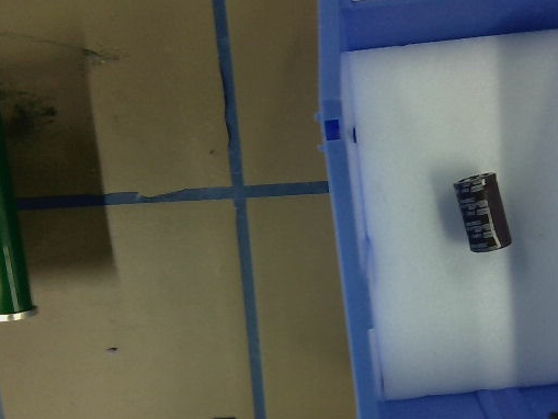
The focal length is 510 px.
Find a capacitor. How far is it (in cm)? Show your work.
Location: (478, 196)
Endpoints: (473, 175), (491, 250)
Apparent size = √((491 − 473)² + (250 − 175)²) = 77 px
Actual size ≈ 5.6 cm
Depth = focal length × actual size ÷ apparent size = 510 × 5.6 ÷ 77 = 37.1 cm
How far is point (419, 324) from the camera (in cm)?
40.2
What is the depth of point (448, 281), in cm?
39.8
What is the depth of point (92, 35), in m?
0.39
